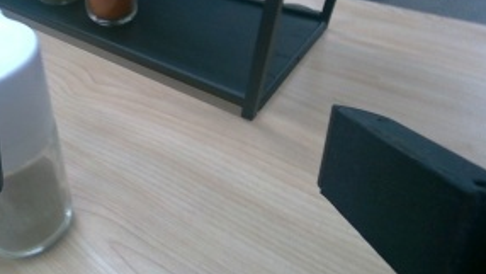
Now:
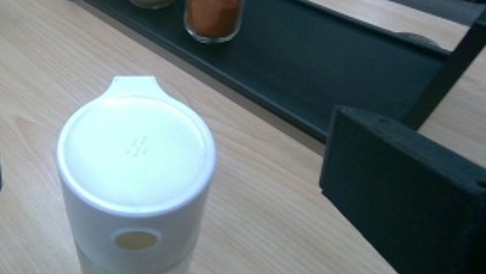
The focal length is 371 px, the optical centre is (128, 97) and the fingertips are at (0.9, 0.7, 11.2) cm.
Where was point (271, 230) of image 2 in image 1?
[159, 166]
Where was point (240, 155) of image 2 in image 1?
[135, 112]
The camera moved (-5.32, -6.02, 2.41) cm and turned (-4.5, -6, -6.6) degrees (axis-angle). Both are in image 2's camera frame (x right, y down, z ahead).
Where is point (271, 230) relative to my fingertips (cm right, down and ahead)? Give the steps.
In image 1: (159, 166)
Lens distortion: small
Without the rotation = (159, 166) rotated by (4.5, 6, 6.6) degrees = (191, 142)
Disparity in y = 142 - 230 = -88 px
Pixels from centre = 142 - 97 = 45 px
Depth = (focal length · move down - pixels from centre · move ahead) / disparity = (371 · (-6.02) - 45 · 2.41) / (-88) = (-2233.42 - 108.45) / (-88) = -2341.87 / (-88) = 26.6 cm
Right of the camera = (x - centre x) · depth / focal length = (271 - 128) · 26.6 / 371 = 10.3 cm
Down from the camera = (y - centre y) · depth / focal length = (230 - 97) · 26.6 / 371 = 9.5 cm
Offset = (right, down, depth) - fingertips = (10.3, 9.5, 26.6) - (0.9, 0.7, 11.2) = (9.4, 8.8, 15.4) cm
Is that point where the fingertips would close? no
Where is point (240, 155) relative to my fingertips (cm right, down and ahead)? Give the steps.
In image 1: (135, 112)
Lens distortion: small
Without the rotation = (135, 112) rotated by (4.5, 6, 6.6) degrees = (174, 86)
Disparity in y = 86 - 155 = -69 px
Pixels from centre = 86 - 97 = -11 px
Depth = (focal length · move down - pixels from centre · move ahead) / disparity = (371 · (-6.02) - (-11) · 2.41) / (-69) = (-2233.42 - (-26.51)) / (-69) = -2206.91 / (-69) = 32.0 cm
Right of the camera = (x - centre x) · depth / focal length = (240 - 128) · 32.0 / 371 = 9.7 cm
Down from the camera = (y - centre y) · depth / focal length = (155 - 97) · 32.0 / 371 = 5.0 cm
Offset = (right, down, depth) - fingertips = (9.7, 5.0, 32.0) - (0.9, 0.7, 11.2) = (8.8, 4.3, 20.8) cm
Is that point where the fingertips would close? no
